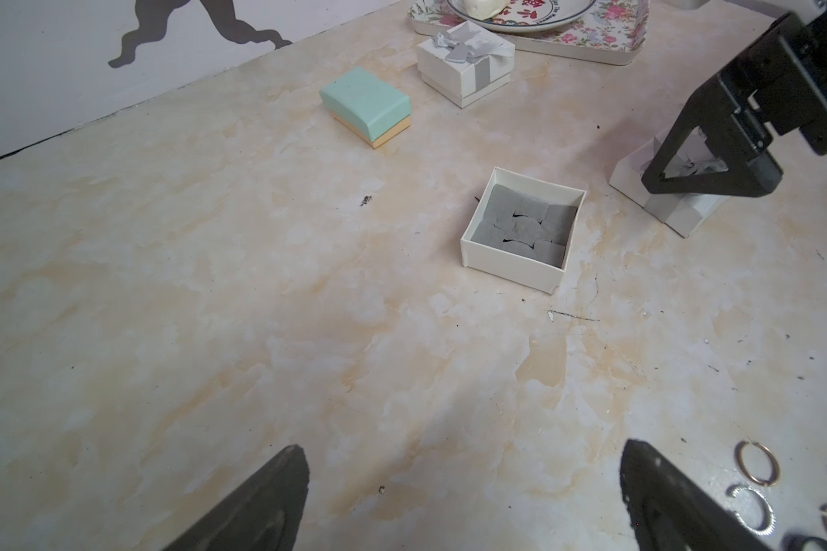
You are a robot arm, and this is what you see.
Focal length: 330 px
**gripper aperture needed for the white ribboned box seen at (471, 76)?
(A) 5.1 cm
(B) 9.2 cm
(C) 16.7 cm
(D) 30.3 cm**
B

